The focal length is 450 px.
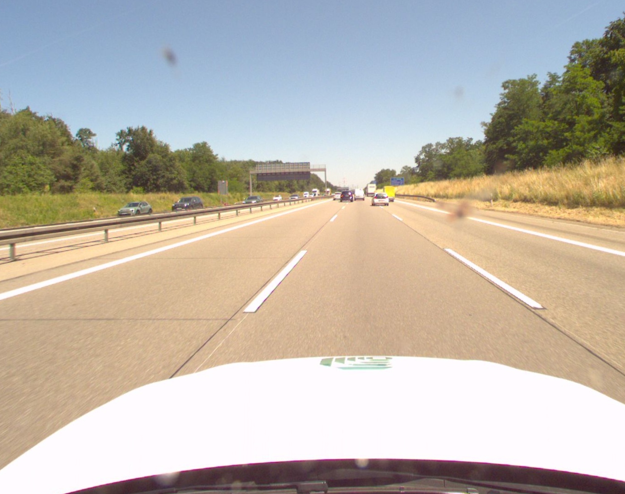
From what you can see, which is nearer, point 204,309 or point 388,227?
point 204,309

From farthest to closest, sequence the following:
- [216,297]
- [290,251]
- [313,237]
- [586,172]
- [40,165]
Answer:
[40,165] → [586,172] → [313,237] → [290,251] → [216,297]

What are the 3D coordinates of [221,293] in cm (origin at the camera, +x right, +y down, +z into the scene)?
(-134, 65, 702)

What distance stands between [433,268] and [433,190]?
2474 inches

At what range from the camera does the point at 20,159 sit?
196ft

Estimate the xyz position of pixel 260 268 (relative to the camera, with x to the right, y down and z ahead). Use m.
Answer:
(-0.98, 0.38, 9.08)

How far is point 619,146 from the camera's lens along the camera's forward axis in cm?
4147

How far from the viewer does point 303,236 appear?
15206mm

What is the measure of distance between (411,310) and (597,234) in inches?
459

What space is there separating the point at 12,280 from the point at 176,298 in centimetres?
385

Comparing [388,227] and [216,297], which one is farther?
[388,227]

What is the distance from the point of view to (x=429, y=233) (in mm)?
15365

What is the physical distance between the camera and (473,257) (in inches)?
384

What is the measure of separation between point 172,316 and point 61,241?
505 inches

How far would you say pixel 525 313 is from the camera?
5348 millimetres

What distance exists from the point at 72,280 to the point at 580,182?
25.0 meters

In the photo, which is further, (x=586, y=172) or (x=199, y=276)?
(x=586, y=172)

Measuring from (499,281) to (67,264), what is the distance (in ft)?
28.9

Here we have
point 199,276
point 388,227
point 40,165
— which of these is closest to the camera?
point 199,276

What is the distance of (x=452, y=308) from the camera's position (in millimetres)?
5617

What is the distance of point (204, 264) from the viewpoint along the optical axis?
988 cm

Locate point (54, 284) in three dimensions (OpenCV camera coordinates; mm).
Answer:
(-4209, 560, 7941)

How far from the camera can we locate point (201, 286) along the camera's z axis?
750cm
